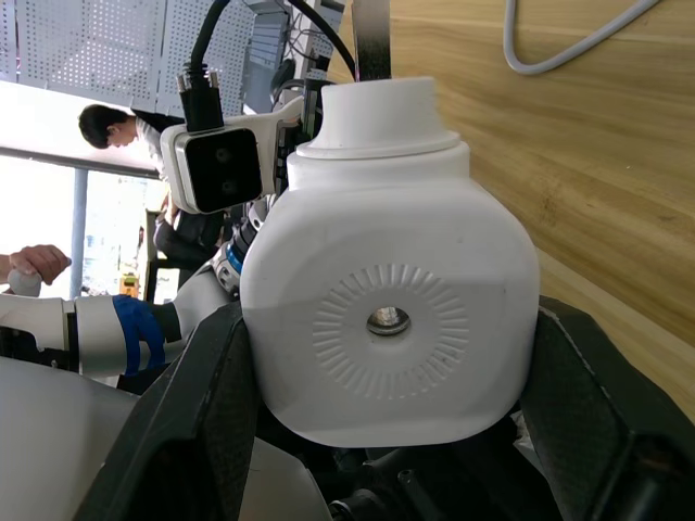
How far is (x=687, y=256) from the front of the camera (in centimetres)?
23.0

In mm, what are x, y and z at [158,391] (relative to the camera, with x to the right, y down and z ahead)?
(-30, 21, 66)

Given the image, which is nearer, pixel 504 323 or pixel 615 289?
pixel 504 323

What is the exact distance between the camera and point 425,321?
82 millimetres

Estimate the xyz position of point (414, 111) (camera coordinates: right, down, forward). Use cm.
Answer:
(1.2, -2.7, 7.7)

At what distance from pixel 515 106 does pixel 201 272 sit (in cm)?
30.6

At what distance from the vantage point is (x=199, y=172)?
243 millimetres

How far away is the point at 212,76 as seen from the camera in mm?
239

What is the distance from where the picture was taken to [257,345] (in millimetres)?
84

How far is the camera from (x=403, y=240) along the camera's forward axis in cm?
7.6

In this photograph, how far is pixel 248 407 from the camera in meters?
0.084

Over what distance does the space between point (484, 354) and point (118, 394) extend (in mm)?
260

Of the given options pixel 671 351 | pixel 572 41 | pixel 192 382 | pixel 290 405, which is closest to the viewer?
pixel 192 382

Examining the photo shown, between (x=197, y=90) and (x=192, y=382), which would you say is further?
(x=197, y=90)

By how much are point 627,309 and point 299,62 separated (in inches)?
31.34

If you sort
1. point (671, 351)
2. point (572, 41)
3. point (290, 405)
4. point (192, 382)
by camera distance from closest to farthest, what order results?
point (192, 382)
point (290, 405)
point (671, 351)
point (572, 41)

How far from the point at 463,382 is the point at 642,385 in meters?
0.032

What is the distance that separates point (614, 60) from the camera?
0.881 feet

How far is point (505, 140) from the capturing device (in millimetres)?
344

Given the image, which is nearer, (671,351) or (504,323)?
(504,323)

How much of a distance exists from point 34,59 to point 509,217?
1.656 metres

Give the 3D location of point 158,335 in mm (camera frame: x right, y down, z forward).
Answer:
(-155, 63, 348)

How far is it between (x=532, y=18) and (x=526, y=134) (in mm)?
89
